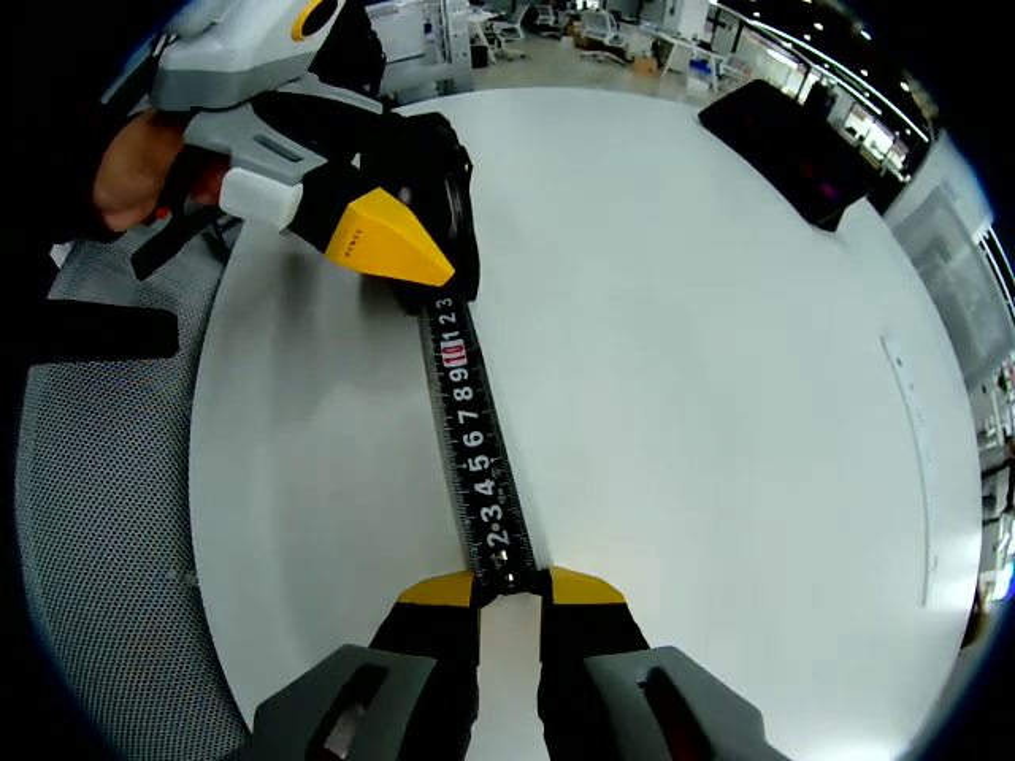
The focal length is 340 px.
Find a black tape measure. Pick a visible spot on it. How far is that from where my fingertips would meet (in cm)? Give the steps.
Where the fingertips would meet: pixel (521, 558), depth ≈ 12.5 cm
Black tape measure: pixel (481, 482), depth ≈ 11.8 cm
Ahead = object depth − fingertip depth = 11.8 − 12.5 = -0.7 cm
Right of the fingertips ≈ -1.5 cm
Down from the fingertips ≈ -3.4 cm
Total distance = √(ahead² + right² + down²) = √((-0.7)² + (-1.5)² + (-3.4)²) = 3.8 cm
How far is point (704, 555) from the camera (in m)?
0.127
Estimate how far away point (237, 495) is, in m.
0.136
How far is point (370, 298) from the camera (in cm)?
17.4
